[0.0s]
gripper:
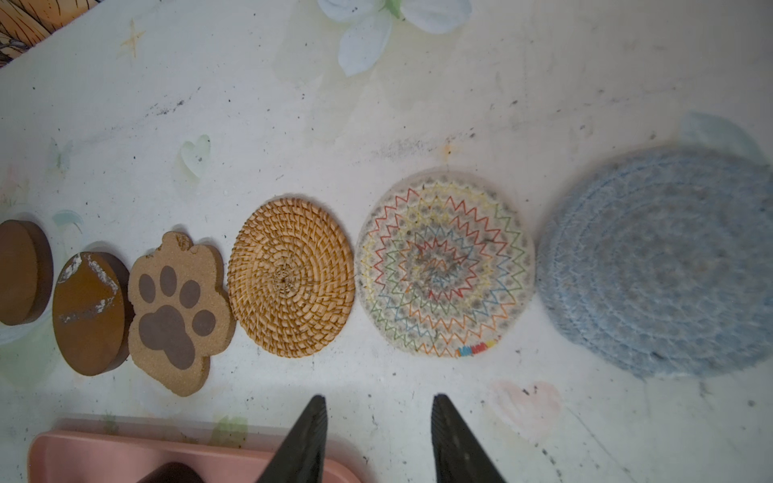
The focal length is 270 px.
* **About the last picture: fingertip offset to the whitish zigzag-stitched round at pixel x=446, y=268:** right 4 cm, up 1 cm, forward 8 cm
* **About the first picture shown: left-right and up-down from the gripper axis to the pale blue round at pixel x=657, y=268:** right 14 cm, up 2 cm
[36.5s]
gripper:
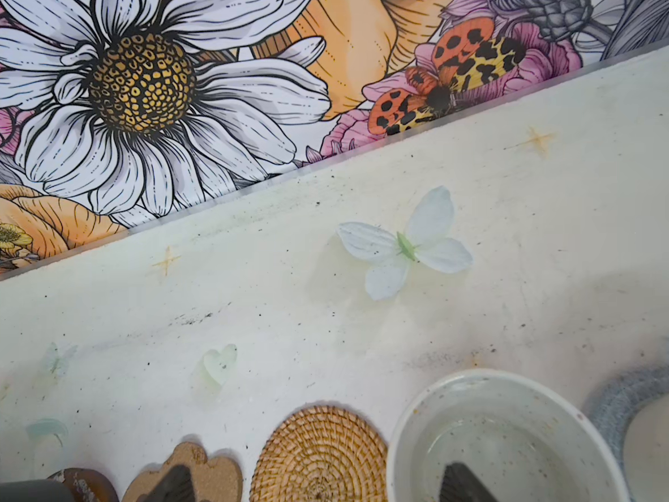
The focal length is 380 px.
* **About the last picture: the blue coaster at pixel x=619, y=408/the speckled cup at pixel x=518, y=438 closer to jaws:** the speckled cup
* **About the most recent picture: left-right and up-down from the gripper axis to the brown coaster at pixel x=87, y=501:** left 18 cm, down 21 cm
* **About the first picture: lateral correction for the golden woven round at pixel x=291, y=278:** left
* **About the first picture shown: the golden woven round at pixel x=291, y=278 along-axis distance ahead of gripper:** 10 cm
